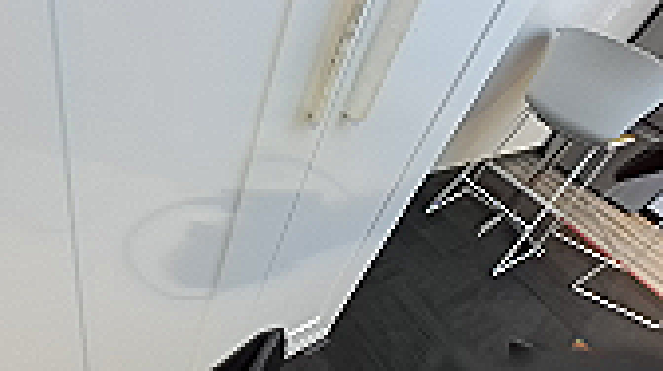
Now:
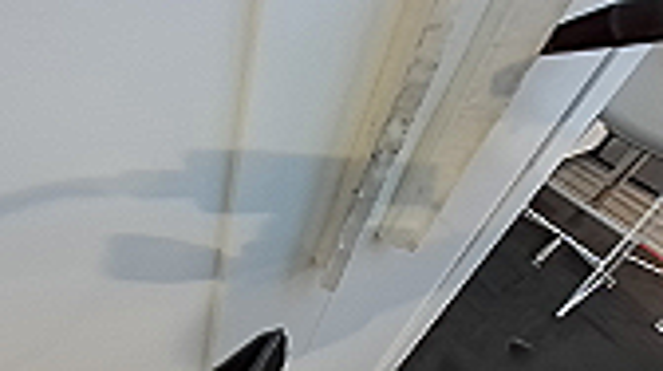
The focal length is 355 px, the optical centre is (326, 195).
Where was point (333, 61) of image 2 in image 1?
out of view
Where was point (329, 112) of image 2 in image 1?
[319, 16]
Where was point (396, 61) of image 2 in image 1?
out of view
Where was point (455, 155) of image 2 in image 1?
[383, 57]
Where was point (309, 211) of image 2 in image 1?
[305, 77]
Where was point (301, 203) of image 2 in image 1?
[302, 69]
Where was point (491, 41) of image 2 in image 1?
out of view
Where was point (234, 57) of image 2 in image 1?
out of view
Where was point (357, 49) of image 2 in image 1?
out of view
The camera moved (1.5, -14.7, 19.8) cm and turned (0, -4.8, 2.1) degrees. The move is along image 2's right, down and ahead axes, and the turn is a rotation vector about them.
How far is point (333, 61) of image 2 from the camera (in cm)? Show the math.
Same point in image 1: out of view, so can't triangulate
Depth by eye ≈ 15.1 cm
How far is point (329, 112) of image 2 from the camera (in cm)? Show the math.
Same point in image 1: (319, 16)
Lens distortion: small
Corrected for the turn = (319, 16) rotated by (0, 4.8, -2.1) degrees = (342, 16)
Disparity in y = 16 - 112 = -96 px
Pixels from centre = 16 - 195 = -179 px
Depth = (focal length · move down - pixels from centre · move ahead) / disparity = (355 · (-14.7) - (-179) · 19.8) / (-96) = (-5218.5 - (-3544.2)) / (-96) = -1674.3 / (-96) = 17.4 cm
